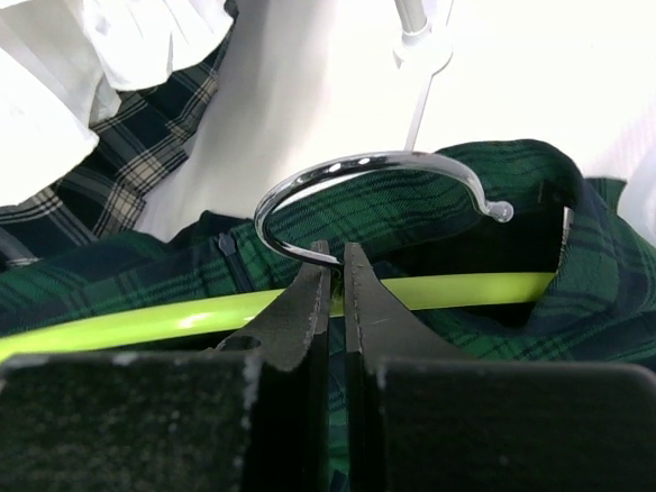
(1) Say the depth of the surface at <456, 7>. (Unit: centimetres)
Solution: 53.5 cm
(2) Pick the farther one: the surface at <416, 11> or the surface at <448, 72>.
Solution: The surface at <448, 72>
(3) How far does the surface at <511, 127> lie from the point of view of this shot? (Unit: centimetres)
Solution: 45.1 cm
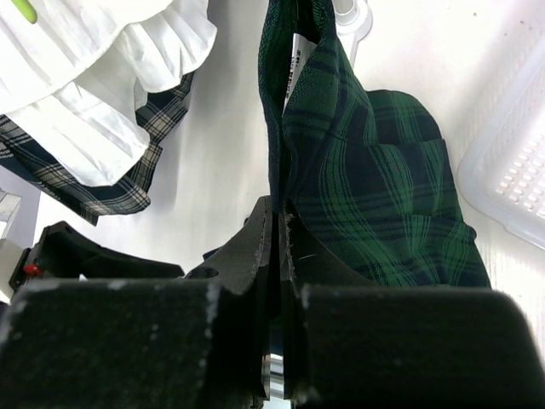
(4) Say the depth of the surface at <350, 35>. (Unit: centimetres)
Solution: 48.7 cm
(5) Pick the farther one: the surface at <177, 182> or the surface at <461, 84>.
Solution: The surface at <177, 182>
(6) How far does the surface at <201, 247> lie from the point of view of this shot? (Unit: centimetres)
Solution: 53.5 cm
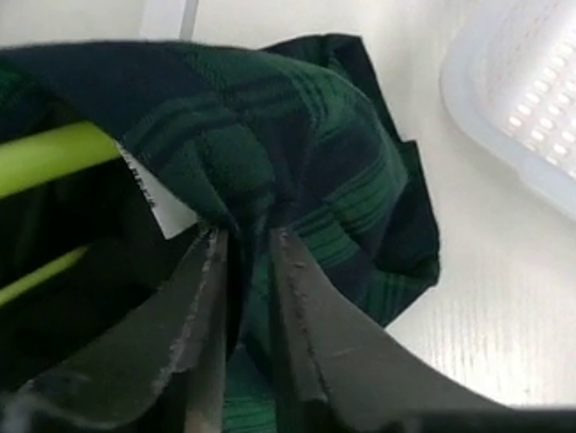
(7) Say the depth of the surface at <568, 288>. (Unit: centimetres)
Solution: 43.6 cm
(8) Pick the farther one: the surface at <4, 425> or the surface at <288, 29>.
Solution: The surface at <288, 29>
(9) How far does the surface at <429, 155> lie from the point of view of this shot? (Unit: centimetres)
Solution: 45.9 cm
